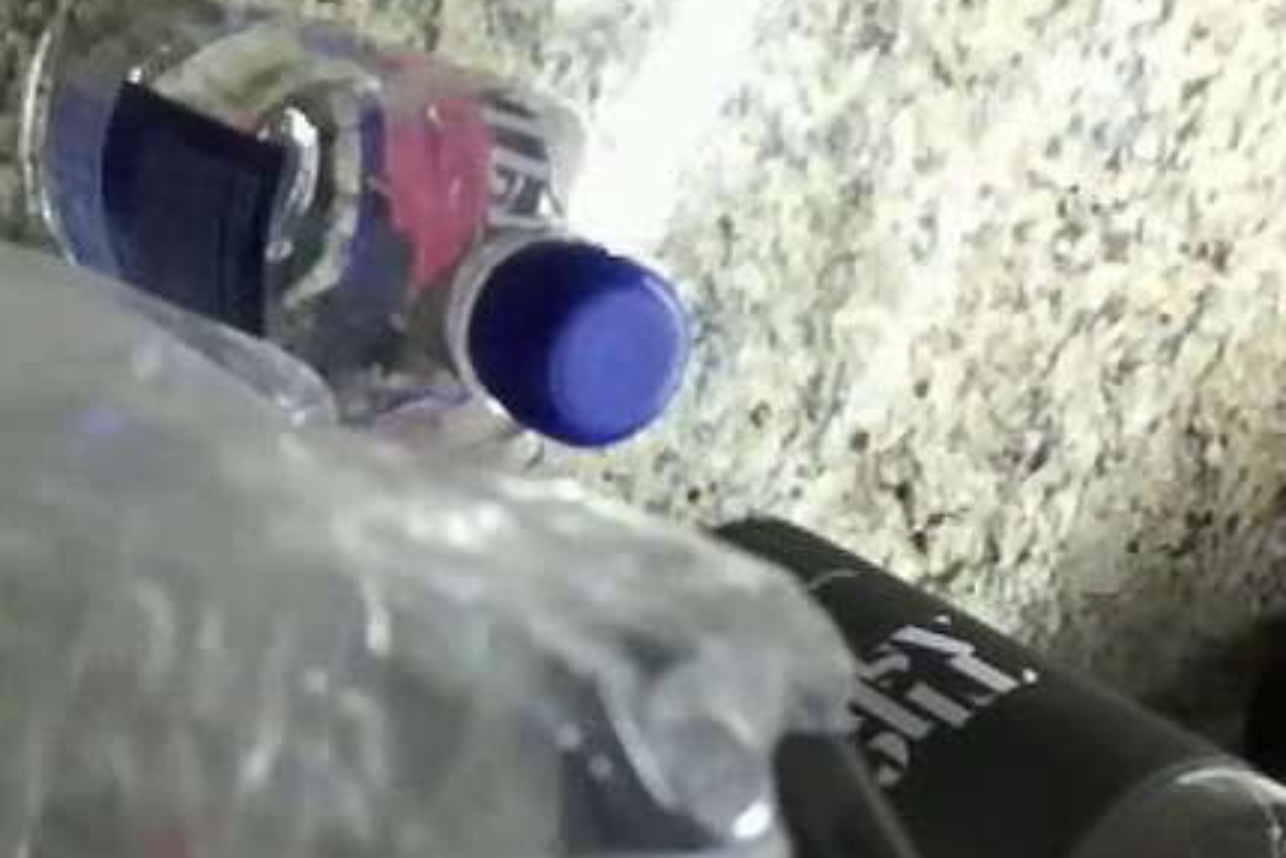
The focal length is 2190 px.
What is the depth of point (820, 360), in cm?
58.7
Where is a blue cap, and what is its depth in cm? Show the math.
Pixel: (575, 318)
Edges: (466, 302), (677, 379)
Apparent size = √((677 − 466)² + (379 − 302)²) = 225 px
True size ≈ 3.5 cm
Depth = focal length × true size ÷ apparent size = 2190 × 3.5 ÷ 225 = 34.1 cm
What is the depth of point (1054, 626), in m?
0.667
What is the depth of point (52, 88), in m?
0.458
